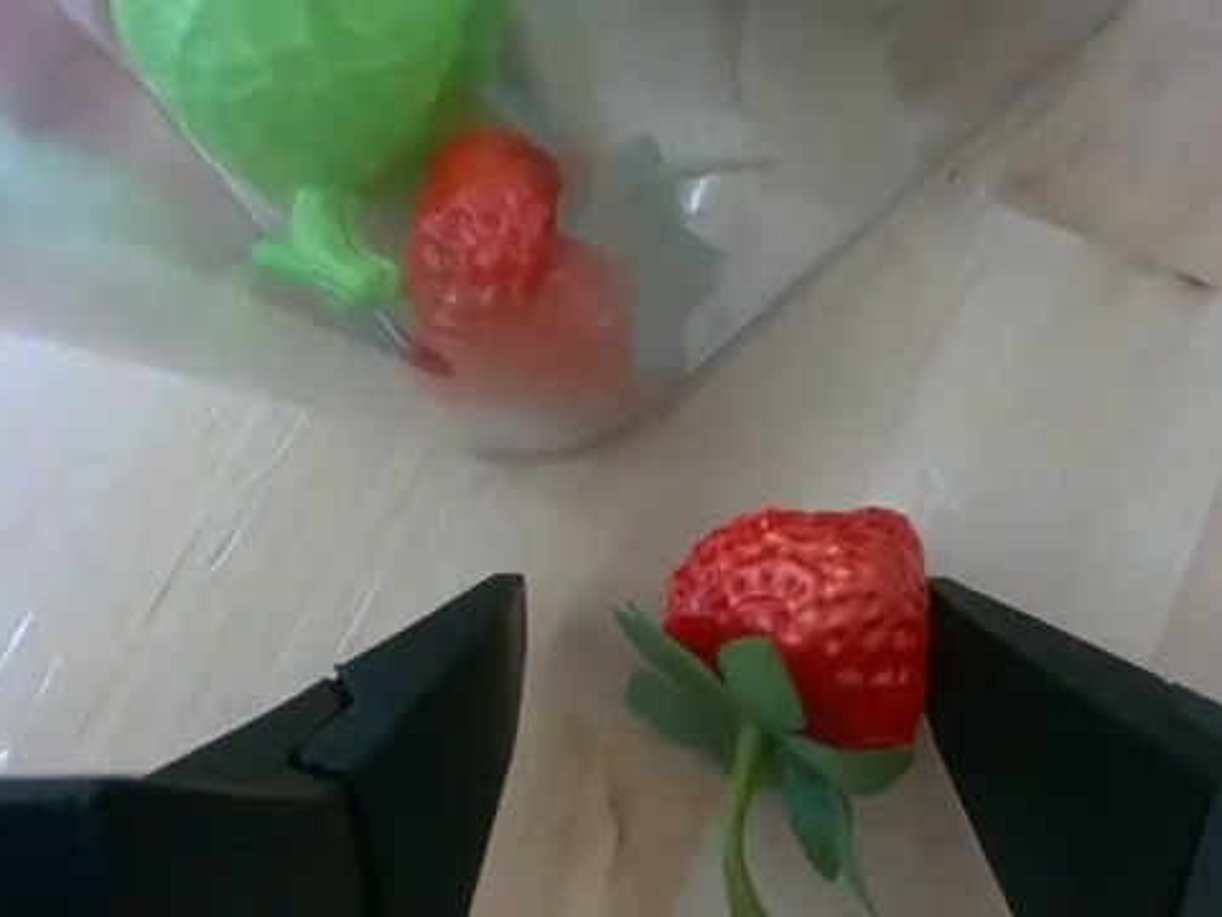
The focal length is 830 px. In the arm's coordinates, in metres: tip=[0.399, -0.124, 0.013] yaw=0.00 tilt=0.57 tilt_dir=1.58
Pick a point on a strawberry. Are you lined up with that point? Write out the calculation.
Strawberry: at (805, 625)
Going straight down, the gripper lands at: (722, 609)
Gap right in the picture ≈ 0.007 m
Gap up in the picture ≈ -0.003 m
Picture right, in the arm's axes = (cos(yaw), sin(yaw)) = (cos(0.00), sin(0.00)) = (1.000, 0.000)
Picture up, in the arm's axes = (-sin(yaw), cos(yaw)) = (0.000, 1.000)
Move = gap right × picture right + gap up × picture up = 0.007 × (1.000, 0.000) + (-0.003) × (0.000, 1.000) = (0.007, -0.003) m
Target = tip + move = (0.399, -0.124) + (0.007, -0.003) = (0.406, -0.127) m
Length of the move = √(0.007² + (-0.003)²) = 0.008 m
Lined up (within 0.02 m)? 0.008 < 0.02, so yes
